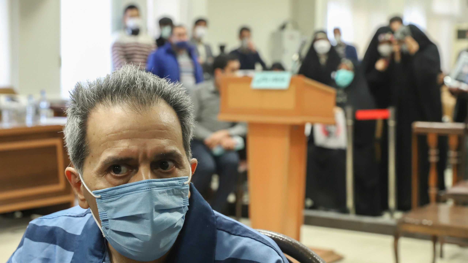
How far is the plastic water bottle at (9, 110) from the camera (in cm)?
498.8
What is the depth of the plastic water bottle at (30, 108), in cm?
499.6
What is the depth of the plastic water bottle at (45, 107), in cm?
555.9
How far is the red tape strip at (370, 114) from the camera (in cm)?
526.2
